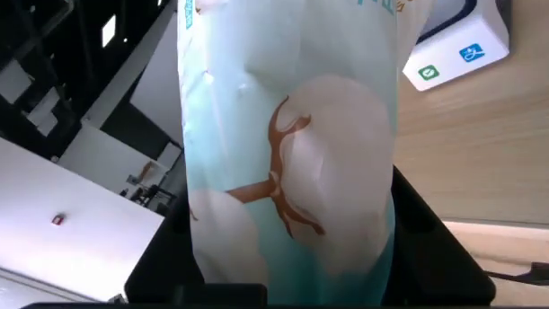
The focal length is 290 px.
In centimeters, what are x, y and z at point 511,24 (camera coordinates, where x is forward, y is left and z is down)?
(30.3, -24.3, -13.3)

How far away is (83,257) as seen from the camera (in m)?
2.712

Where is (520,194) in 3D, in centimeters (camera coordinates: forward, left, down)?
(22.4, -18.7, 3.0)

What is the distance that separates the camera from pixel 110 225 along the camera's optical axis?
2823mm

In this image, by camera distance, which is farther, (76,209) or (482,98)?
(76,209)

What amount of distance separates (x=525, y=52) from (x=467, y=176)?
0.131 metres

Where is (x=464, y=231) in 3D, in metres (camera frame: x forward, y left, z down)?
(0.260, -0.169, 0.068)

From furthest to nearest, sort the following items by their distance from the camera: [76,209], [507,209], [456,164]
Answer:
1. [76,209]
2. [456,164]
3. [507,209]

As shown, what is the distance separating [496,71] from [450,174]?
114mm

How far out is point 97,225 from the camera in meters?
2.784

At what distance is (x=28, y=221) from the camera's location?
8.308ft

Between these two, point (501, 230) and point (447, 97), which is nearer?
point (501, 230)

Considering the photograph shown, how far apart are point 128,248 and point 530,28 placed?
10.687 ft

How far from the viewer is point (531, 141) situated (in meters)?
0.237

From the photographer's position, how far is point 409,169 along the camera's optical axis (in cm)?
32.4

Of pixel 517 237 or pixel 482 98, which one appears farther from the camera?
pixel 482 98

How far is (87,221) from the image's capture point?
9.019 feet

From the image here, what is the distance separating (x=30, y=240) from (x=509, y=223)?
3361 mm

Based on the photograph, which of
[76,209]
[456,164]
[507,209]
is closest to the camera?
[507,209]

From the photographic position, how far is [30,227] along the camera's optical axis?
100.32 inches

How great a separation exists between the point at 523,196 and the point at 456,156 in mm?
69

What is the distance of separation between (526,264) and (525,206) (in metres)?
0.091

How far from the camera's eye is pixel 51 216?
8.653 feet
